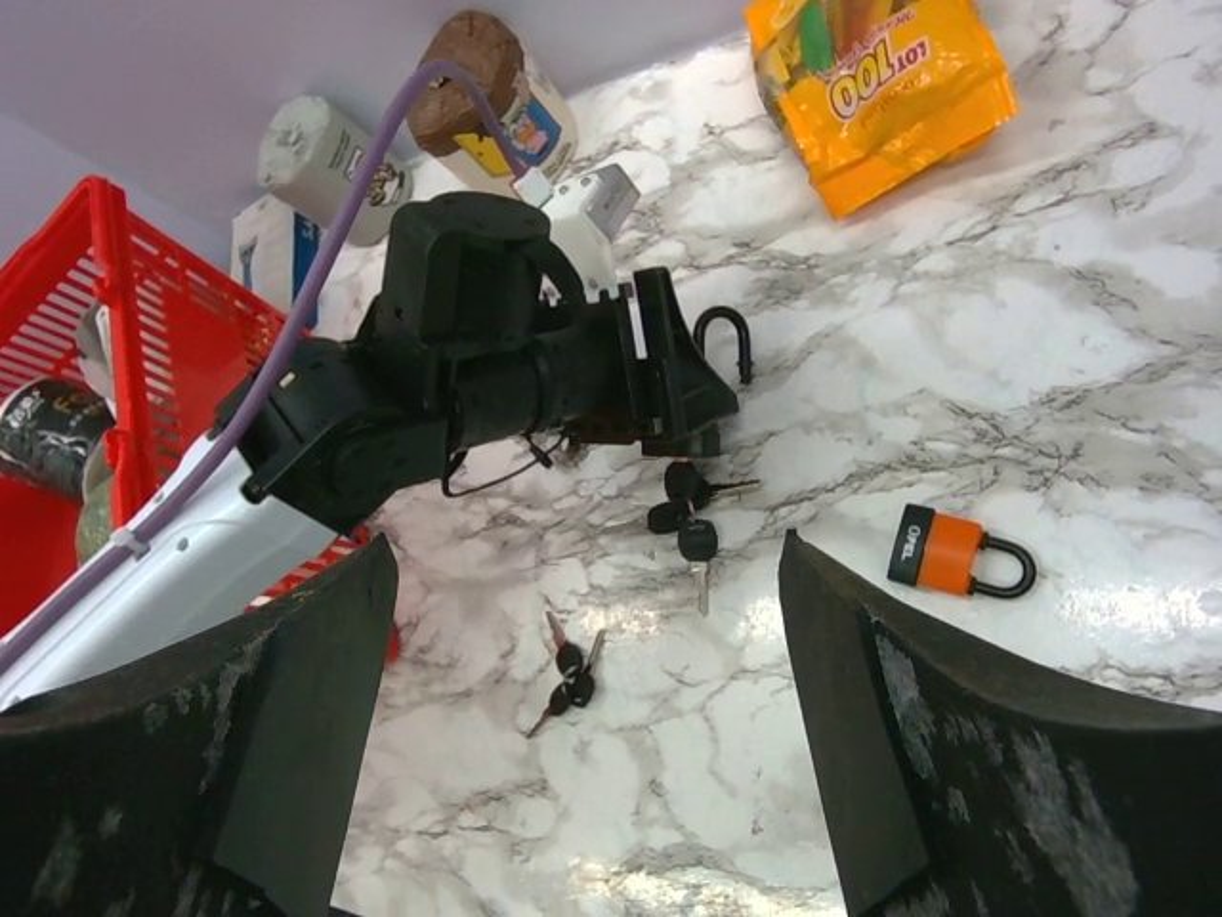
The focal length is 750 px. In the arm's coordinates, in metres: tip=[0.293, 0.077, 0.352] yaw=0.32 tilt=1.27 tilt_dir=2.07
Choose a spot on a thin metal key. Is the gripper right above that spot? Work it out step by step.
Thin metal key: pixel (697, 535)
Going straight down, the gripper lands at: (908, 673)
Error right in the image ≈ -0.118 m
Error up in the image ≈ 0.093 m
Image right, in the arm's axes = (cos(yaw), sin(yaw)) = (cos(0.32), sin(0.32)) = (0.949, 0.315)
Image up, in the arm's axes = (-sin(yaw), cos(yaw)) = (-0.315, 0.949)
Move = error right · image right + error up · image up = -0.118 · (0.949, 0.315) + 0.093 · (-0.315, 0.949) = (-0.141, 0.051) m
Target = tip + move = (0.293, 0.077) + (-0.141, 0.051) = (0.152, 0.128) m
Length of the move = √((-0.141)² + 0.051²) = 0.150 m
Lined up (within 0.02 m)? 0.150 ≥ 0.02, so no
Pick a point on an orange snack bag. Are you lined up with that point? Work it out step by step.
Orange snack bag: pixel (881, 86)
Going straight down, the gripper lands at: (908, 673)
Error right in the image ≈ 0.047 m (measured in the arm's xy plane; from this camera angle, the point appears left of the landing spot)
Error up in the image ≈ 0.345 m
Image right, in the arm's axes = (cos(yaw), sin(yaw)) = (cos(0.32), sin(0.32)) = (0.949, 0.315)
Image up, in the arm's axes = (-sin(yaw), cos(yaw)) = (-0.315, 0.949)
Move = error right · image right + error up · image up = 0.047 · (0.949, 0.315) + 0.345 · (-0.315, 0.949) = (-0.064, 0.342) m
Target = tip + move = (0.293, 0.077) + (-0.064, 0.342) = (0.229, 0.419) m
Length of the move = √((-0.064)² + 0.342²) = 0.348 m
Lined up (within 0.02 m)? 0.348 ≥ 0.02, so no
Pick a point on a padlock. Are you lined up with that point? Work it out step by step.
Padlock: pixel (936, 553)
Going straight down, the gripper lands at: (908, 673)
Error right in the image ≈ 0.027 m
Error up in the image ≈ 0.060 m
Image right, in the arm's axes = (cos(yaw), sin(yaw)) = (cos(0.32), sin(0.32)) = (0.949, 0.315)
Image up, in the arm's axes = (-sin(yaw), cos(yaw)) = (-0.315, 0.949)
Move = error right · image right + error up · image up = 0.027 · (0.949, 0.315) + 0.060 · (-0.315, 0.949) = (0.007, 0.065) m
Target = tip + move = (0.293, 0.077) + (0.007, 0.065) = (0.300, 0.142) m
Length of the move = √(0.007² + 0.065²) = 0.065 m
Lined up (within 0.02 m)? 0.065 ≥ 0.02, so no
